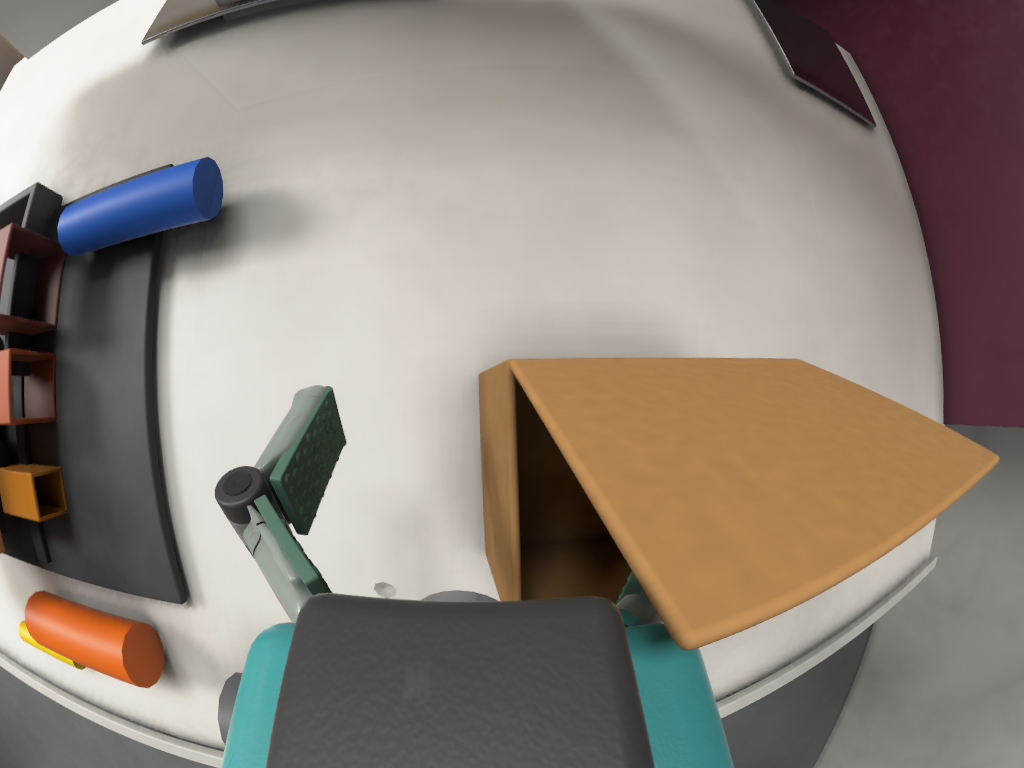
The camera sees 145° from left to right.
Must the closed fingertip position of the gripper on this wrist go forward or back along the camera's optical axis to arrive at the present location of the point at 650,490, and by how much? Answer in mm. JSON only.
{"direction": "back", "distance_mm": 79}

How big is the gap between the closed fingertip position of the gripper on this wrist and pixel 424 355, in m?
0.08

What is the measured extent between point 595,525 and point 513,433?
0.12 meters

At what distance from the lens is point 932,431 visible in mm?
72

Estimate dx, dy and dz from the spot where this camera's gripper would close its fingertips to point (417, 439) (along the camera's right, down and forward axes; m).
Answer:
(-0.038, 0.019, 0.070)

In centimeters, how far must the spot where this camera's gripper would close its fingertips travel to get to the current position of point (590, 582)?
9.6

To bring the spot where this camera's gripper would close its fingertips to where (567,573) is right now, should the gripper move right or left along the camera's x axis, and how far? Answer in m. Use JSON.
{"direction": "right", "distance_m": 0.038}

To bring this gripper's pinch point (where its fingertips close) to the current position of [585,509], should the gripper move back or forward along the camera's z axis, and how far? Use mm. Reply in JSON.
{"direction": "forward", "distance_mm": 82}

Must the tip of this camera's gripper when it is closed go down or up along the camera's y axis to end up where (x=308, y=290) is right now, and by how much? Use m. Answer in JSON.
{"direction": "up", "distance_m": 0.061}

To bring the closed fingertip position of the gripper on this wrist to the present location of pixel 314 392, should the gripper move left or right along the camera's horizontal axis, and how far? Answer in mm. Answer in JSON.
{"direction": "left", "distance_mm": 52}

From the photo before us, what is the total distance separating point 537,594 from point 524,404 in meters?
0.10

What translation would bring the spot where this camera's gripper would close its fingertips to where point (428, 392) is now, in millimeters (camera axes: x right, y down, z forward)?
(-32, -6, 71)

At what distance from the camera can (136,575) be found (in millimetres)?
158

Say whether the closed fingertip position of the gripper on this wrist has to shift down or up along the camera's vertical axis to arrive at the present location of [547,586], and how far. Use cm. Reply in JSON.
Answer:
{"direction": "down", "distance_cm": 7.9}

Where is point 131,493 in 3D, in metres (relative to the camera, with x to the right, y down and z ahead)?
(-0.229, 0.066, 0.161)

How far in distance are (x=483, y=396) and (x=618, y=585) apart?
0.348 ft

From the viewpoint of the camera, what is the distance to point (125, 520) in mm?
159

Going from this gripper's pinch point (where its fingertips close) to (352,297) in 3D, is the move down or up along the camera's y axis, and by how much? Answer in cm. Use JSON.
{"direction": "up", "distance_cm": 5.6}

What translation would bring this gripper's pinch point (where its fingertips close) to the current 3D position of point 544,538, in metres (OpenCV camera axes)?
(0.029, 0.075, 0.078)

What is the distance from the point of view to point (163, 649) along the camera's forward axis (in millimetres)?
167
